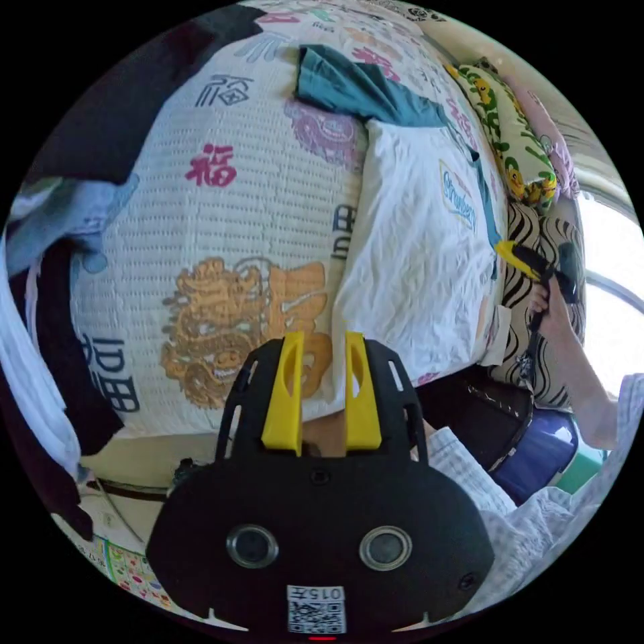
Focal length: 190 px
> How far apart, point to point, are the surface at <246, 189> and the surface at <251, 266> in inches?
2.8
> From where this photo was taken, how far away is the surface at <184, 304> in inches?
5.3
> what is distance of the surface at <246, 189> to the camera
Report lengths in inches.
5.2
